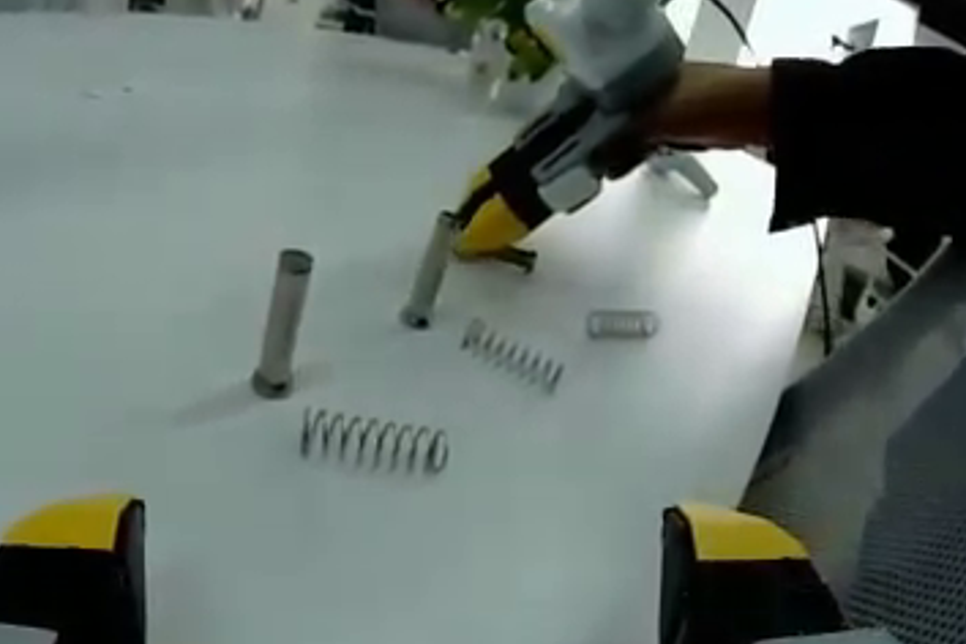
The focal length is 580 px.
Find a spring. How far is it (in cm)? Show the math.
Location: (375, 440)
Opposite edges: (301, 430), (449, 457)
Size in pixels = √((449 − 301)² + (457 − 430)²) = 150 px
Real size ≈ 5.6 cm
Depth = focal length × real size / size in pixels = 580 × 5.6 / 150 = 21.7 cm
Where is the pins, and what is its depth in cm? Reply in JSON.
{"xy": [282, 323], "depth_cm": 19.9}
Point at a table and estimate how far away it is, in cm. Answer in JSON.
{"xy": [47, 195], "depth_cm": 29.3}
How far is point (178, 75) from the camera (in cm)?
61.6
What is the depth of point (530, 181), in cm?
33.8
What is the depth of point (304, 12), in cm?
323.3
